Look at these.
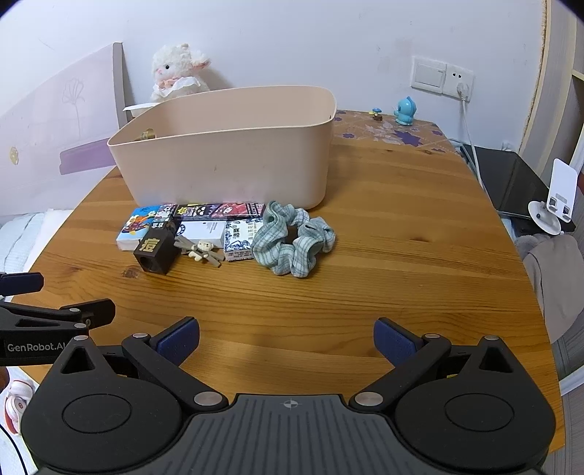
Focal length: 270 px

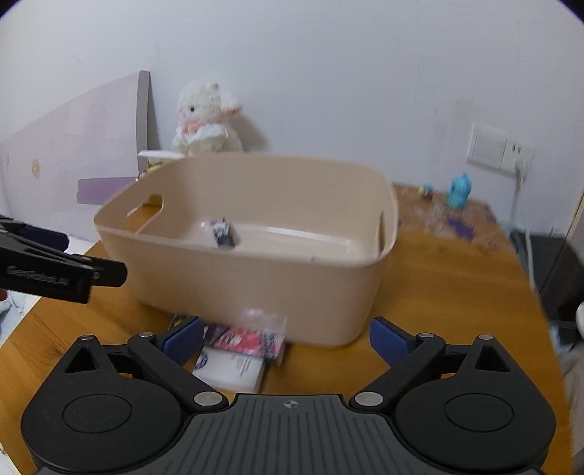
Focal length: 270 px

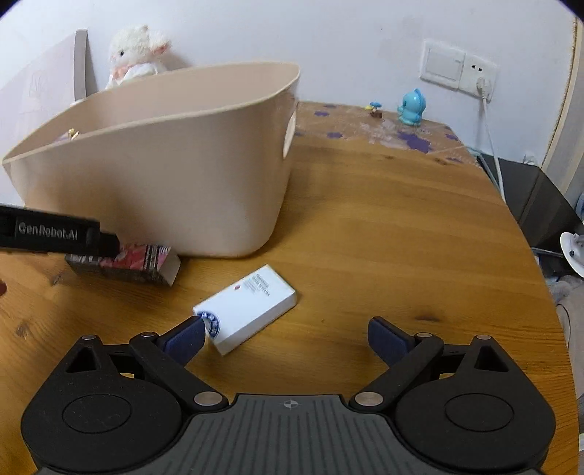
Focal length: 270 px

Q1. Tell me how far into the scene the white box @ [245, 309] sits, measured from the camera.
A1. approximately 6.5 in

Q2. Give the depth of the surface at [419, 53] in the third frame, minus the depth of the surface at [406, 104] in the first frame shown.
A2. -5.8 in

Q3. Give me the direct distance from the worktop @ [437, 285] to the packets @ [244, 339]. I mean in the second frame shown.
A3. approximately 9.9 in

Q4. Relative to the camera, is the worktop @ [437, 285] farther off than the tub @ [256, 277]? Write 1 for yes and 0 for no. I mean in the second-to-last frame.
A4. 1

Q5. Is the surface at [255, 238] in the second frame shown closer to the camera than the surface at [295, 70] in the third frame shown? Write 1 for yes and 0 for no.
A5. 0

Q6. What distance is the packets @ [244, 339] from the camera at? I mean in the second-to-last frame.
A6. approximately 9.4 in

